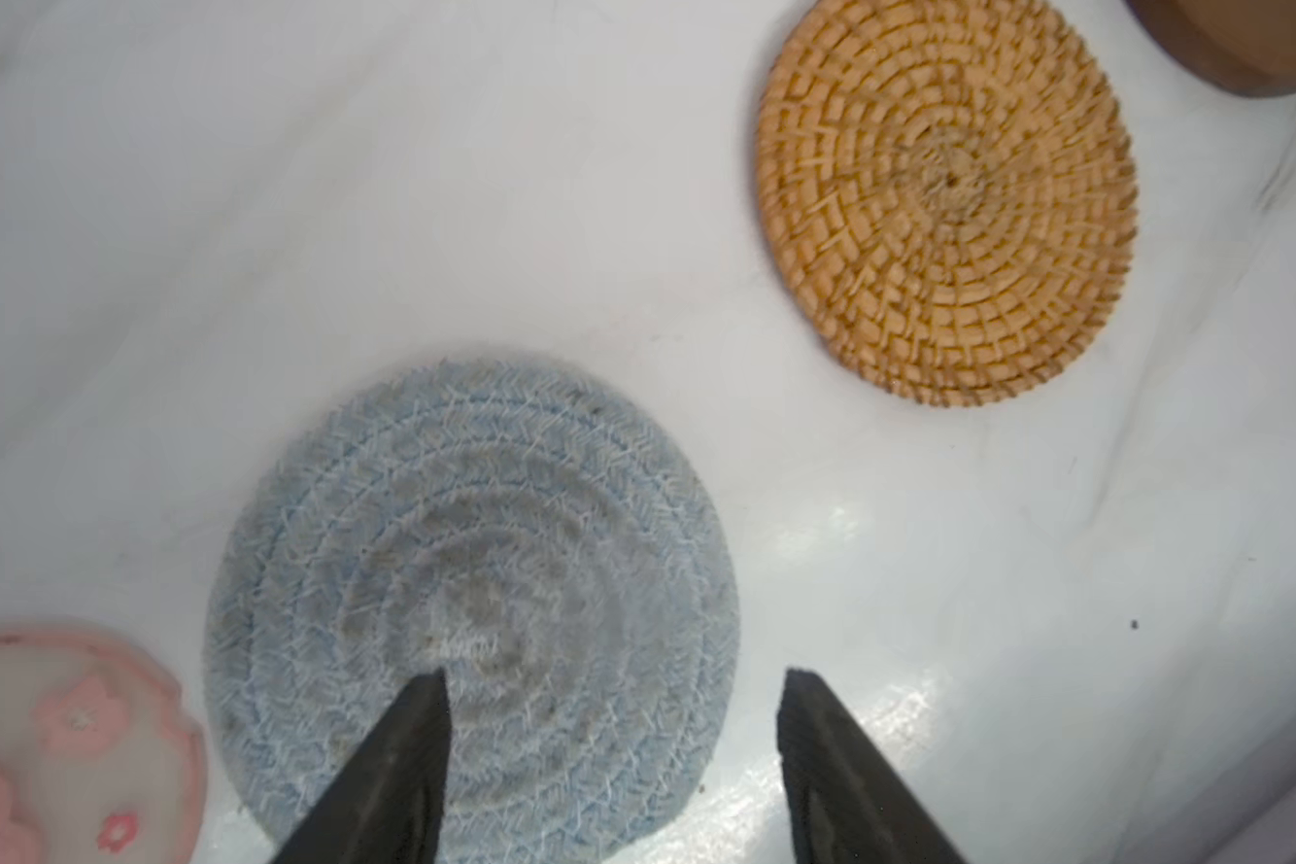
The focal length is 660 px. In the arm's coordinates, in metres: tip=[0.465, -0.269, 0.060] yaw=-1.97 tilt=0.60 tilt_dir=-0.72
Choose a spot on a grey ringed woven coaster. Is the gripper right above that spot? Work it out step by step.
Grey ringed woven coaster: pixel (472, 572)
Spot straight below the gripper: (575, 617)
Error right in the picture ≈ -0.021 m
Error up in the picture ≈ 0.009 m
Picture right, in the arm's axes = (cos(yaw), sin(yaw)) = (cos(-1.97), sin(-1.97)) = (-0.389, -0.921)
Picture up, in the arm's axes = (-sin(yaw), cos(yaw)) = (0.921, -0.389)
Move = error right * picture right + error up * picture up = -0.021 * (-0.389, -0.921) + 0.009 * (0.921, -0.389) = (0.016, 0.016) m
Goal = tip + move = (0.465, -0.269) + (0.016, 0.016) = (0.481, -0.253) m
Length of the move = sqrt(0.016^2 + 0.016^2) = 0.023 m
Lined up (within 0.02 m)? 0.023 >= 0.02, so no
